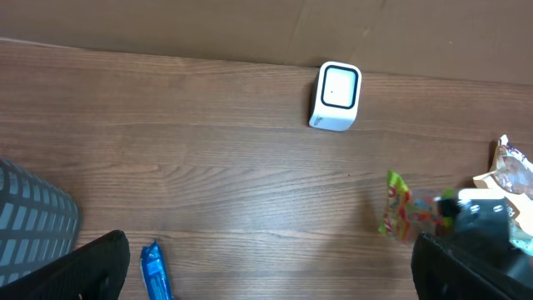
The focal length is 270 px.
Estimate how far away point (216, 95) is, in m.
0.59
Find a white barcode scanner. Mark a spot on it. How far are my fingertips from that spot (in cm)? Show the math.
Where the fingertips would meet: pixel (265, 246), depth ≈ 9.5 cm
White barcode scanner: pixel (337, 82), depth ≈ 55.1 cm
Forward = object depth - fingertip depth = 55.1 - 9.5 = 45.6 cm
Right of the fingertips ≈ 14.2 cm
Down from the fingertips ≈ -17.2 cm
Total distance = √(forward² + right² + down²) = √(45.6² + 14.2² + (-17.2)²) = 50.8 cm
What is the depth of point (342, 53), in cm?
61.5
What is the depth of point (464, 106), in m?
0.68
